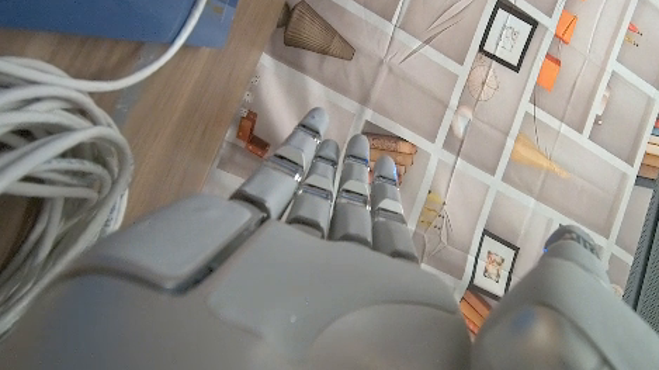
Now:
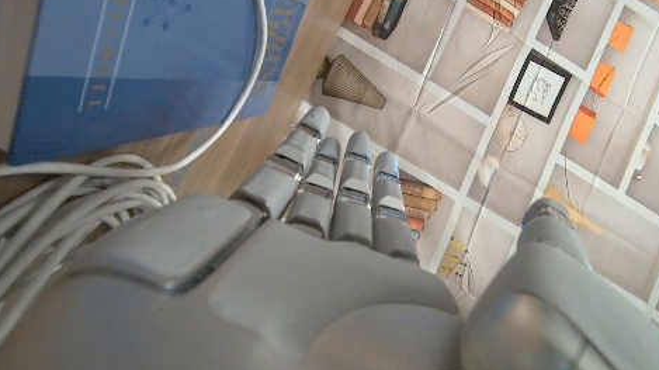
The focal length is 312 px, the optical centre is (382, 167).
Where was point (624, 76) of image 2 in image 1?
[586, 24]
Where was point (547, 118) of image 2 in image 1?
[516, 67]
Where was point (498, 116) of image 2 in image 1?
[469, 65]
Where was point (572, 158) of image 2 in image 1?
[541, 106]
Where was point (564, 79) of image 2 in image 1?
[531, 27]
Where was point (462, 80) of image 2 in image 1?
[433, 28]
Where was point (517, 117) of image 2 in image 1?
[488, 66]
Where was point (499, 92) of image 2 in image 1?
[469, 40]
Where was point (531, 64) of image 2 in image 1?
[500, 11]
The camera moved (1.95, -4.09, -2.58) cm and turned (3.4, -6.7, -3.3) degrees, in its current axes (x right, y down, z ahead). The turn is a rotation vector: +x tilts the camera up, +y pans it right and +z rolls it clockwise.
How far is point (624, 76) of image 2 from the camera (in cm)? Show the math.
Match in image 1: (586, 24)
Lens distortion: small, but non-square pixels can throw off triangulation
Estimated depth ≈ 64.1 cm
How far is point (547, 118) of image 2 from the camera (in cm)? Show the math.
Match in image 1: (516, 67)
Lens distortion: small, but non-square pixels can throw off triangulation
Estimated depth ≈ 62.0 cm
